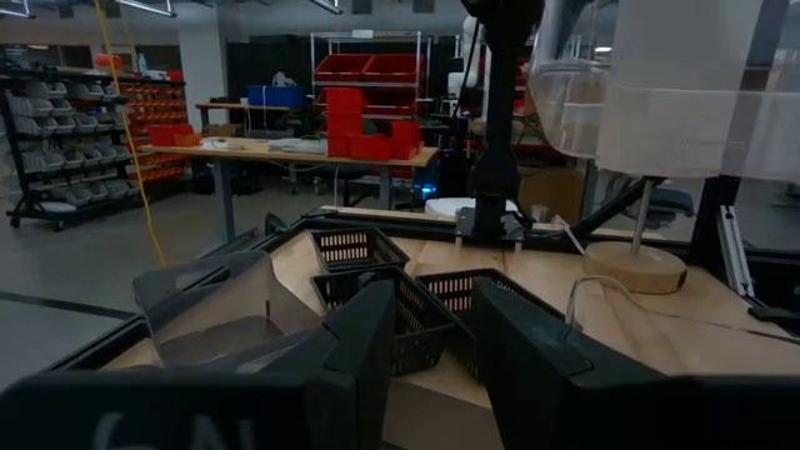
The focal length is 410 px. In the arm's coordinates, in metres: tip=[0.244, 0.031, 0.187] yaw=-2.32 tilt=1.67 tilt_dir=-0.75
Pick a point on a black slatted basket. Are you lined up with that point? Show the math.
Black slatted basket: pixel (448, 286)
Spot straight below the gripper: below the image
Gap right in the image ≈ 0.052 m
Gap up in the image ≈ 0.361 m
Image right, in the arm's axes = (cos(yaw), sin(yaw)) = (cos(-2.32), sin(-2.32)) = (-0.681, -0.732)
Image up, in the arm's axes = (-sin(yaw), cos(yaw)) = (0.732, -0.681)
Move = gap right * image right + gap up * image up = 0.052 * (-0.681, -0.732) + 0.361 * (0.732, -0.681) = (0.229, -0.284) m
New position = tip + move = (0.244, 0.031) + (0.229, -0.284) = (0.473, -0.253) m
Length of the move = sqrt(0.229^2 + (-0.284)^2) = 0.365 m
Lined up (within 0.02 m)? 0.365 >= 0.02, so no
